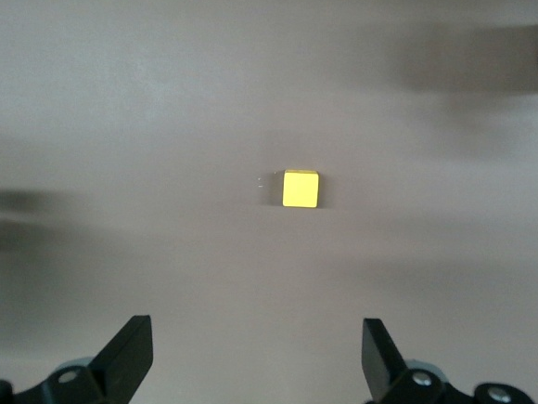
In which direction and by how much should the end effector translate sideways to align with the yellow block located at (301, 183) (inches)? 1.6 to the right
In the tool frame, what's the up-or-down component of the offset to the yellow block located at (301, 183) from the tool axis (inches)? 1.5 up
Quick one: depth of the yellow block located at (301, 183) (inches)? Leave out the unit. 20.5
